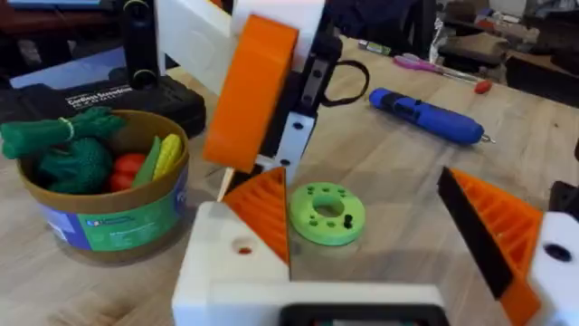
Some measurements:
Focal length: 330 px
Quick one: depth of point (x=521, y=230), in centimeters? 12.1 centimeters.
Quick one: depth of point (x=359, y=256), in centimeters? 35.6 centimeters.
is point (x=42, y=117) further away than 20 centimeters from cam Yes.
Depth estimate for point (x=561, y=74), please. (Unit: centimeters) 117.5 centimeters.
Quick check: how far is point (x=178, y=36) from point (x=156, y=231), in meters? 0.173 meters.
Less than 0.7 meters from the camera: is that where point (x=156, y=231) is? Yes.
